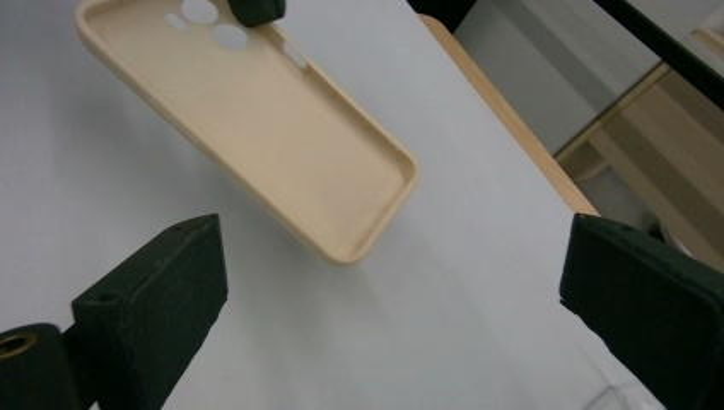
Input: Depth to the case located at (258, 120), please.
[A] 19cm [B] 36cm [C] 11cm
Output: [A] 19cm
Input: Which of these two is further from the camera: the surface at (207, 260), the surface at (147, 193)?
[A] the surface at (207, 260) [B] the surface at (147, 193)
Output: [B] the surface at (147, 193)
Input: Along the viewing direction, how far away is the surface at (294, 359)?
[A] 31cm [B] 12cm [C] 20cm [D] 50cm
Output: [C] 20cm
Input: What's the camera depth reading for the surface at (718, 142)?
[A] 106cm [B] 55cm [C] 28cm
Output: [A] 106cm
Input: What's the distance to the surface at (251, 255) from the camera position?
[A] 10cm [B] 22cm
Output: [B] 22cm
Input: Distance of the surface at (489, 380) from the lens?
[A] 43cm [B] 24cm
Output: [B] 24cm
